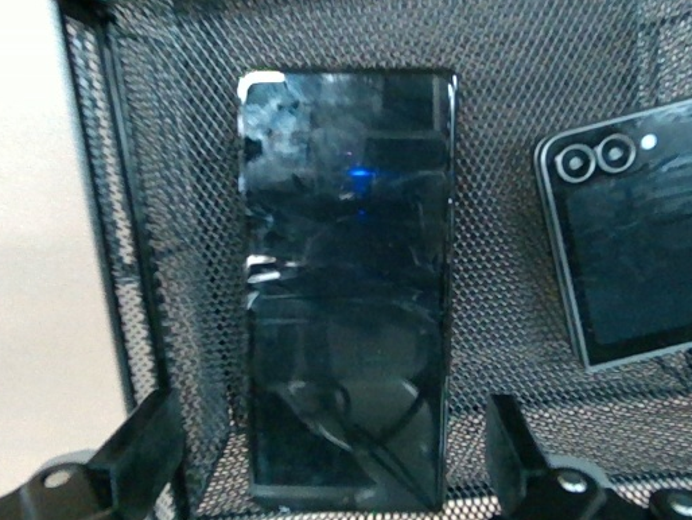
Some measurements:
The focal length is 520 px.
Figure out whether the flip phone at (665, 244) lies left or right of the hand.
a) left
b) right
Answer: b)
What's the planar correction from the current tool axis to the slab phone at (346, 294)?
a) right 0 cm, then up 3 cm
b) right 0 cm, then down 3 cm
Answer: a)
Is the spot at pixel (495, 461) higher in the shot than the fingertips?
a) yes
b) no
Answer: b)
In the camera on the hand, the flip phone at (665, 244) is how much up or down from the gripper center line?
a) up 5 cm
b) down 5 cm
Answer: a)
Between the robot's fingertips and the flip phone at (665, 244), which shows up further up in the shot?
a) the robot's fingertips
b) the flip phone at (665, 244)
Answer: b)
